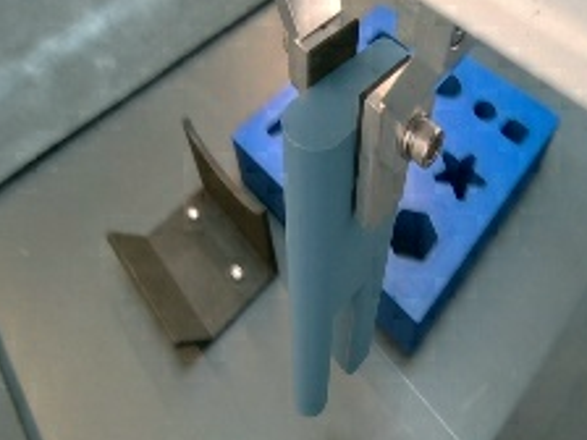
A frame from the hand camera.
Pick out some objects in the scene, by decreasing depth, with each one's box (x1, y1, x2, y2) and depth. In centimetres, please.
- black metal bracket: [107, 118, 278, 346], 39.5 cm
- blue shape sorter block: [233, 8, 558, 354], 38.8 cm

